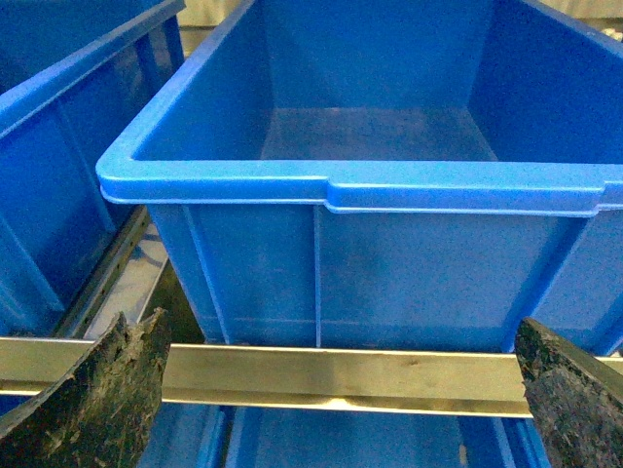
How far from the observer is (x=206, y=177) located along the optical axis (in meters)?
0.170

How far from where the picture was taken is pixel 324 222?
0.634 feet

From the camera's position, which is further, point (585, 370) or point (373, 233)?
point (373, 233)

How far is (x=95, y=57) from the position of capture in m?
0.331

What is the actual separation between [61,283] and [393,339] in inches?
10.87

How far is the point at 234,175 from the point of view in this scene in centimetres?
17.0

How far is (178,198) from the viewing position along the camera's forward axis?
17.7 centimetres

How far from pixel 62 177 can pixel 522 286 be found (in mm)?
343

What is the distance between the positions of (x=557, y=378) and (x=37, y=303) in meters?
0.337

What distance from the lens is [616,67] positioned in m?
0.293

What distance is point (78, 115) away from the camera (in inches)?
12.61

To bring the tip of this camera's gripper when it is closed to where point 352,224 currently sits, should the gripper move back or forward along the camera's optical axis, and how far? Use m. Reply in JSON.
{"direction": "forward", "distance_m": 0.093}

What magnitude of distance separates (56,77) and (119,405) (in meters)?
0.301

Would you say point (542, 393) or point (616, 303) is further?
point (616, 303)

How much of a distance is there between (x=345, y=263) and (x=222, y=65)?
0.754ft

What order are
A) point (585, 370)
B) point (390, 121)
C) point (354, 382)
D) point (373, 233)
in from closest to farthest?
point (585, 370) → point (373, 233) → point (354, 382) → point (390, 121)

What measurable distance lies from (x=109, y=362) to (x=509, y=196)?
0.157 m

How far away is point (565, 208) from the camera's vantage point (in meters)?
0.166

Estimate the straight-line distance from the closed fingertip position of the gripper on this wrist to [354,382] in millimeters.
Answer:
192

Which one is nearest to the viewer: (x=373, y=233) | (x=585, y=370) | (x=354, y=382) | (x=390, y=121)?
(x=585, y=370)

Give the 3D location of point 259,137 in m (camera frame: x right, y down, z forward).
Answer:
(-0.068, -0.133, 0.509)

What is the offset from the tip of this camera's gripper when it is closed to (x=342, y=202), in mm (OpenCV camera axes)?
(6, -38, 67)

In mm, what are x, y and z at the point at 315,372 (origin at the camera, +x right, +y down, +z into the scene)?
(3, 94, 271)

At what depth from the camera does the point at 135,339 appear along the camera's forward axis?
0.086 metres

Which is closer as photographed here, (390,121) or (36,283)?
(36,283)

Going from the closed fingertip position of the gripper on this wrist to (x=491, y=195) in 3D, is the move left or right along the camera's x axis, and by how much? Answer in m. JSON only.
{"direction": "right", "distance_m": 0.068}

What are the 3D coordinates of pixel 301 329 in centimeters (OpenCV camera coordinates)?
(-0.7, 6.2, 26.7)
